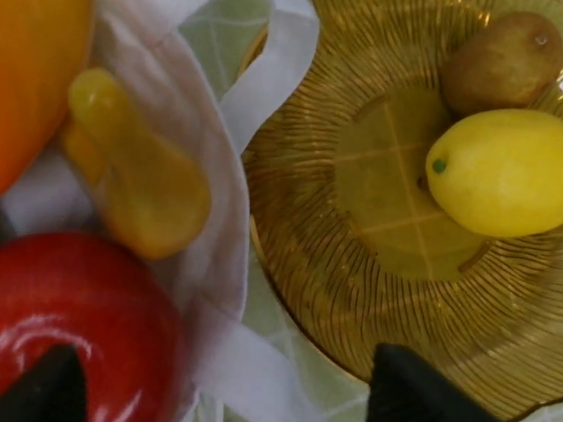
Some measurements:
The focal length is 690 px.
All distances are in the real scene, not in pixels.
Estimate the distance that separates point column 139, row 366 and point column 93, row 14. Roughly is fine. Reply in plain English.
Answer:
distance from point column 139, row 366 to point column 93, row 14 is roughly 12 centimetres
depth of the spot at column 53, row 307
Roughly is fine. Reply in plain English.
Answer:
From the lens, the spot at column 53, row 307 is about 18 centimetres away.
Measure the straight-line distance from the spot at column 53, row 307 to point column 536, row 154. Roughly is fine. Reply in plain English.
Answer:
Measured in 3D, the distance from the spot at column 53, row 307 to point column 536, row 154 is 24 centimetres.
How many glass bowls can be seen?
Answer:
Just one.
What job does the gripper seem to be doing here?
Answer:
It seems to be moving fruit and vegetable items between the white fabric holder and the glass bowl.
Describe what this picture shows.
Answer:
A ribbed amber glass bowl holding a yellow lemon-like fruit and a brown oval item sits on a pale green surface with light lines, next to white fabric with shiny red, orange and yellow produce-like items, and dark gripper tips show at the bottom edge.
